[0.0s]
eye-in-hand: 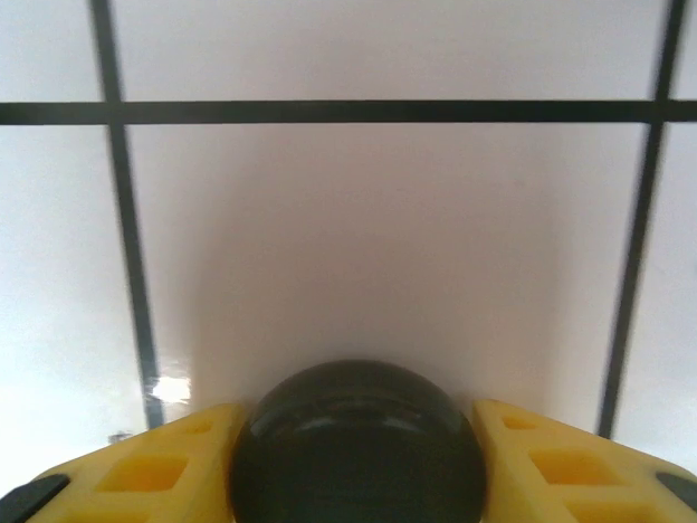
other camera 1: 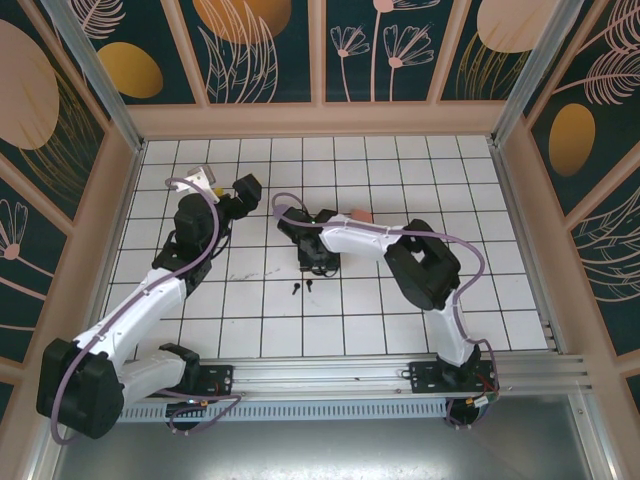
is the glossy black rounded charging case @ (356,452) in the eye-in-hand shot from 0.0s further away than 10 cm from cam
no

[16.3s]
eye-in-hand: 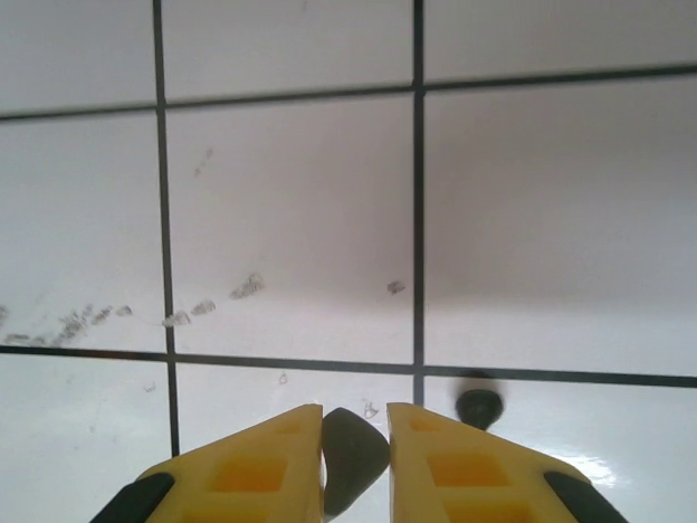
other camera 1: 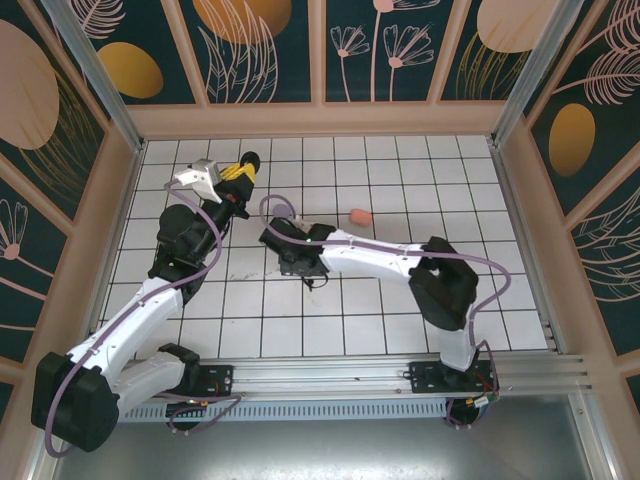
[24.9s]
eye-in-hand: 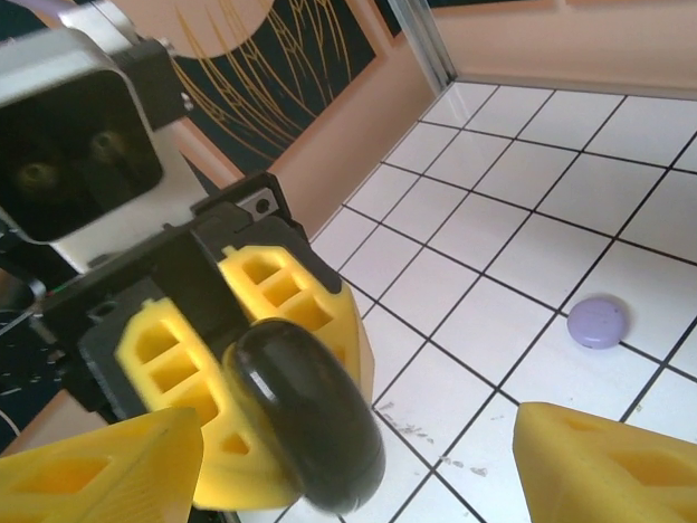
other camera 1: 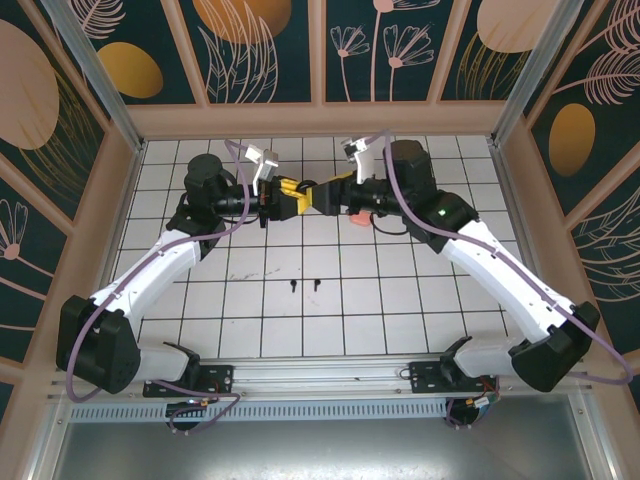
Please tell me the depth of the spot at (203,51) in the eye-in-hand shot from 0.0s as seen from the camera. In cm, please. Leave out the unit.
7.8

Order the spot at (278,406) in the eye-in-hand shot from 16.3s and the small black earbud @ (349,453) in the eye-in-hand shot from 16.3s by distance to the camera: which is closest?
small black earbud @ (349,453) in the eye-in-hand shot from 16.3s

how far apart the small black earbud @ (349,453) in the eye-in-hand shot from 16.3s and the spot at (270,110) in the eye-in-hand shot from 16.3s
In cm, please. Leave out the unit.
12.3

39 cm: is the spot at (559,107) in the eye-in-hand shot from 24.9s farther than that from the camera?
yes

